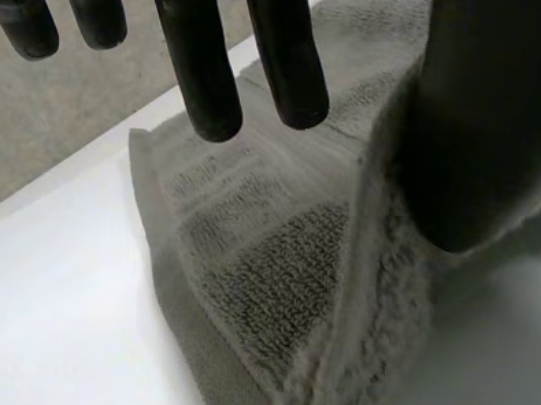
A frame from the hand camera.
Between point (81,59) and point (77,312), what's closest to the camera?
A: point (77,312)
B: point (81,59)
A
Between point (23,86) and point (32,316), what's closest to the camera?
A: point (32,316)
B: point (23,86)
A
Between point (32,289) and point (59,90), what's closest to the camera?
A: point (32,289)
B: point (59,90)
A
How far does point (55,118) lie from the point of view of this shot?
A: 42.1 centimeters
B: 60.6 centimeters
B
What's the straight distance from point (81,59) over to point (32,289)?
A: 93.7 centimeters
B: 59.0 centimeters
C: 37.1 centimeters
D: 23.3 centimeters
C
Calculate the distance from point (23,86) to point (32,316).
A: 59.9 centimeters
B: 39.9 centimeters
B
